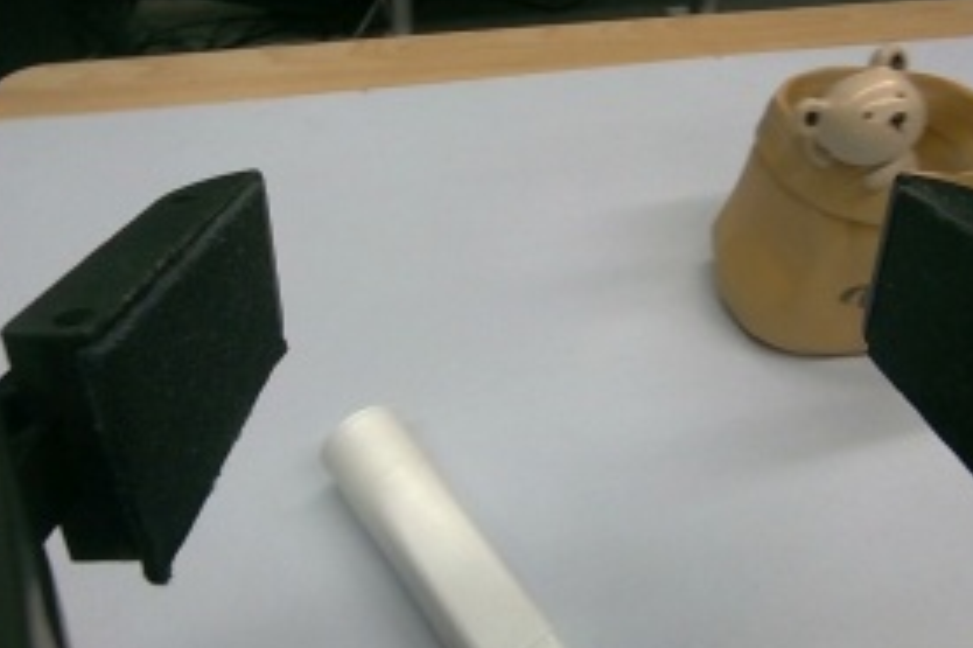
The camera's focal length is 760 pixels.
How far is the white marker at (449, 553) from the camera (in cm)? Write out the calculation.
Physical span ≈ 2.3 cm
Endpoints: (403, 588), (479, 532)
Span in pixels = sqrt((479 - 403)^2 + (588 - 532)^2) = 94 px
Depth = focal length * physical span / span in pixels = 760 * 2.3 / 94 = 18.6 cm
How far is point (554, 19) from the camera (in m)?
2.017
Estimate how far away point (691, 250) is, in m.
0.306
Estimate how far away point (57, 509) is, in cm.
6.8
